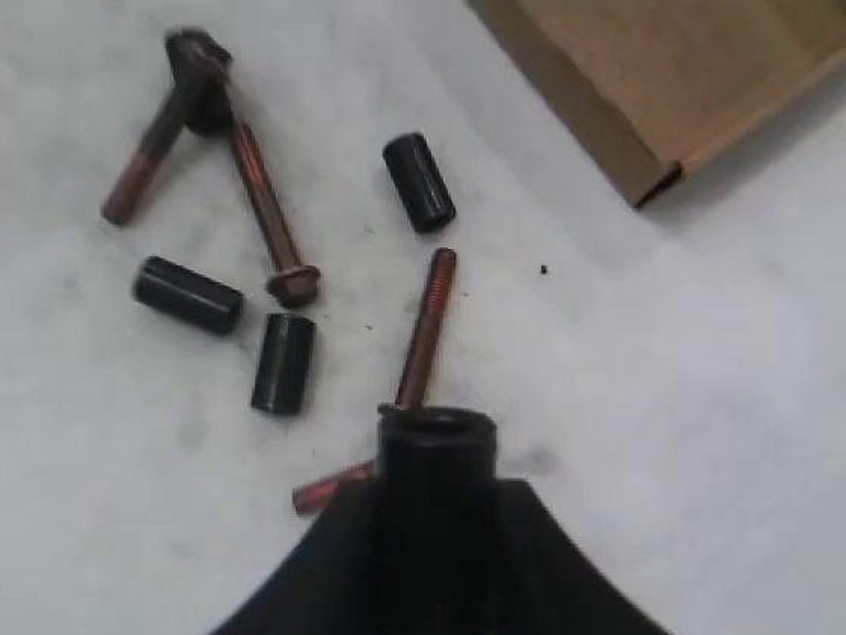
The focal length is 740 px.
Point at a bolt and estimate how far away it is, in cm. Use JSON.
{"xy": [205, 71], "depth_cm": 27.1}
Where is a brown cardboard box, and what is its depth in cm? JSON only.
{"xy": [658, 82], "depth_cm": 31.9}
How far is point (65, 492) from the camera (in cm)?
26.3
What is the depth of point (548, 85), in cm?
30.1
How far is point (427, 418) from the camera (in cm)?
11.5
